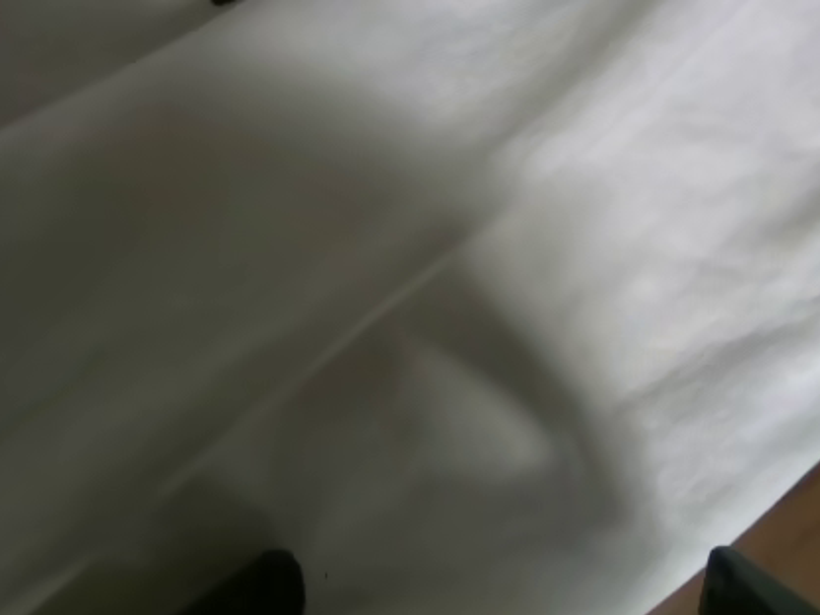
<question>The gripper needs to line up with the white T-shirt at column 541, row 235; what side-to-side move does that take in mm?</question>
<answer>About 10 millimeters to the right, I think.</answer>
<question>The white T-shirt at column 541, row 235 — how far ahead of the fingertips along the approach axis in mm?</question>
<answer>Around 36 millimeters to go.</answer>
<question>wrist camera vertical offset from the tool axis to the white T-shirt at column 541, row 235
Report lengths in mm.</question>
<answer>Move 43 millimeters up.</answer>
